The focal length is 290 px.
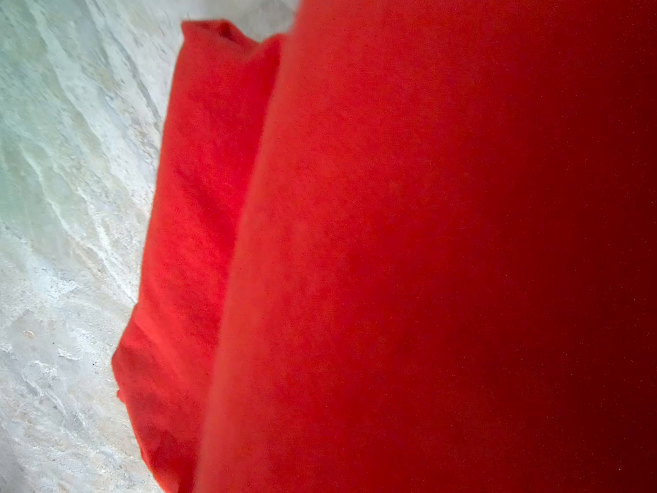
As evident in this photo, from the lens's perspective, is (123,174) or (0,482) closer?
(123,174)

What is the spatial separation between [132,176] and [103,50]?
0.072 meters

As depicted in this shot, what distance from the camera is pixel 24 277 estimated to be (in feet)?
0.812

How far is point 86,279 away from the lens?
0.780 ft

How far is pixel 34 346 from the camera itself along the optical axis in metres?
0.272

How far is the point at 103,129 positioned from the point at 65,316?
16.9 cm

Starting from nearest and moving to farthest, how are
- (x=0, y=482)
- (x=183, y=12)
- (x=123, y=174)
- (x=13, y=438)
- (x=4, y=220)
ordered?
1. (x=183, y=12)
2. (x=123, y=174)
3. (x=4, y=220)
4. (x=13, y=438)
5. (x=0, y=482)

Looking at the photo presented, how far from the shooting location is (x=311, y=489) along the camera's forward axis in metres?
0.060

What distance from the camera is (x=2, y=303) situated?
0.261 m

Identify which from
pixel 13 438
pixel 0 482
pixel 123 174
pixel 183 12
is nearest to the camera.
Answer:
pixel 183 12

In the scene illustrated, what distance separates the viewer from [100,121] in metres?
0.197

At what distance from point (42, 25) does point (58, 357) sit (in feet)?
0.861

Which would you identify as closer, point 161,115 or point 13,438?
point 161,115

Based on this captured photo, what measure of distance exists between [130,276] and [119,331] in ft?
0.186

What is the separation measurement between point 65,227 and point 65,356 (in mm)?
132

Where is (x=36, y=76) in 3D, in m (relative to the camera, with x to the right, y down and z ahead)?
(-0.196, -0.107, 0.195)

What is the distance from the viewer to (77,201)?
8.56 inches

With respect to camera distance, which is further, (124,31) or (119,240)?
(119,240)

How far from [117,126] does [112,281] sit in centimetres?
11.6

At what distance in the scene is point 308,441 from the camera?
0.236 ft

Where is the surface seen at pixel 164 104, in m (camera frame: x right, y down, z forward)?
(-0.106, -0.085, 0.188)

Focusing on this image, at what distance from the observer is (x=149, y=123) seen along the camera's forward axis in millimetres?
193

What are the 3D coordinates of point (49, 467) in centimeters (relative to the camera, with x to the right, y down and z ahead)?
(-34.7, 25.6, 33.1)
